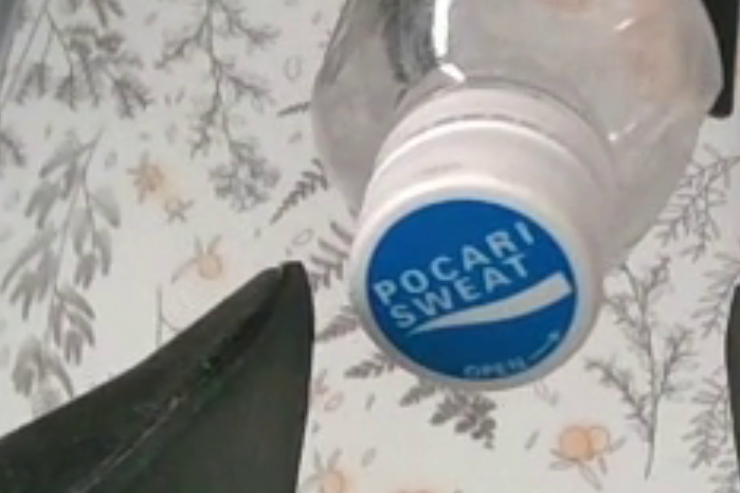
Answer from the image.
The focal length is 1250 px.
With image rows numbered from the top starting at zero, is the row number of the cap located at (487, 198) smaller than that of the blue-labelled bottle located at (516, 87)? No.
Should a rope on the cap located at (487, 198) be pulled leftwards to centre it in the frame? Yes.
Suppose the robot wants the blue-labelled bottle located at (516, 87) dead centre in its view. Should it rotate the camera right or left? Right.
